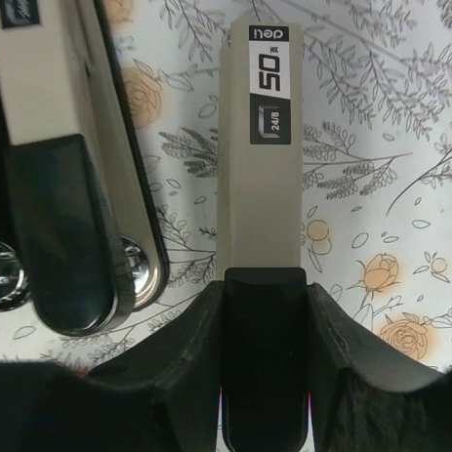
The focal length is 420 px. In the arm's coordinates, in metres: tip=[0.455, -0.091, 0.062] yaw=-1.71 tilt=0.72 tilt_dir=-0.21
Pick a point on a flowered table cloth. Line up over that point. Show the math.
Flowered table cloth: at (438, 77)
Where the gripper would land: (266, 290)
Error right in the picture ≈ 0.082 m
Error up in the picture ≈ 0.084 m
Picture right, in the arm's axes = (cos(yaw), sin(yaw)) = (cos(-1.71), sin(-1.71)) = (-0.139, -0.990)
Picture up, in the arm's axes = (-sin(yaw), cos(yaw)) = (0.990, -0.139)
Move = error right * picture right + error up * picture up = 0.082 * (-0.139, -0.990) + 0.084 * (0.990, -0.139) = (0.072, -0.093) m
Goal = tip + move = (0.455, -0.091) + (0.072, -0.093) = (0.527, -0.184) m
Distance to move = sqrt(0.072^2 + (-0.093)^2) = 0.118 m
Lined up already (within 0.02 m)? 0.118 >= 0.02, so no
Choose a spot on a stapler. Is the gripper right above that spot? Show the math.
Stapler: at (263, 351)
Where the gripper would land: (266, 290)
Error right in the picture ≈ -0.003 m
Error up in the picture ≈ -0.010 m
Picture right, in the arm's axes = (cos(yaw), sin(yaw)) = (cos(-1.71), sin(-1.71)) = (-0.139, -0.990)
Picture up, in the arm's axes = (-sin(yaw), cos(yaw)) = (0.990, -0.139)
Move = error right * picture right + error up * picture up = -0.003 * (-0.139, -0.990) + (-0.010) * (0.990, -0.139) = (-0.009, 0.004) m
Goal = tip + move = (0.455, -0.091) + (-0.009, 0.004) = (0.446, -0.087) m
Distance to move = sqrt((-0.009)^2 + 0.004^2) = 0.010 m
Lined up (within 0.02 m)? 0.010 < 0.02, so yes
